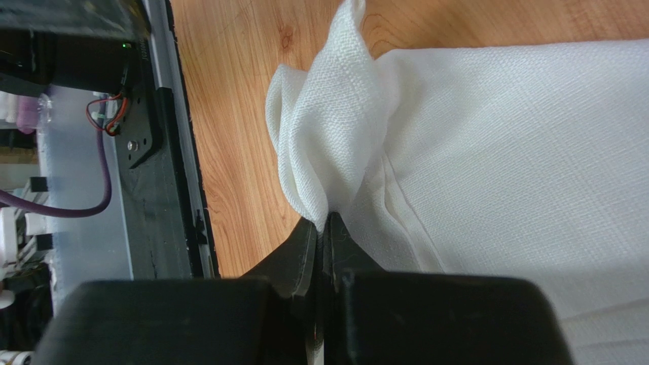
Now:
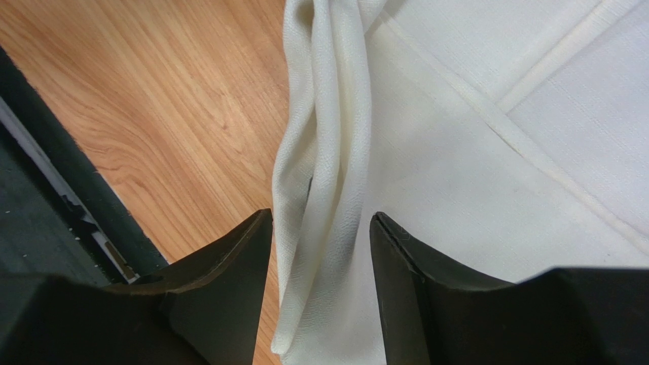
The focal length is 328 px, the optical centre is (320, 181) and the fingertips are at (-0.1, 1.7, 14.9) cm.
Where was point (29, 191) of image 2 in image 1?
[176, 202]
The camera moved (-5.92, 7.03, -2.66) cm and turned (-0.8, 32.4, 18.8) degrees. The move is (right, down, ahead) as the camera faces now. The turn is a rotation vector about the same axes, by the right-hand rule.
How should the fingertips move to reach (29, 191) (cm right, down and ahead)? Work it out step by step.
Match in image 1: (176, 202)
Lens distortion: small
Without the rotation = (176, 202) rotated by (0.8, -32.4, -18.8) degrees = (-132, 325)
Shift in x = -132 − 29 = -161 px
Pixels from centre = -132 − 320 = -452 px
Depth = (focal length × move right − pixels from centre × move ahead) / shift = (328 × (-5.92) − (-452) × (-2.66)) / (-161) = (-1941.76 − 1202.32) / (-161) = -3144.08 / (-161) = 19.5 cm
Right of the camera ≈ -17.6 cm
Down from the camera ≈ 0.6 cm
From the fingertips = (right, down, depth) − fingertips = (-17.6, 0.6, 19.5) − (-0.1, 1.7, 14.9) = (-17.5, -1.1, 4.6) cm
Between the fingers? no
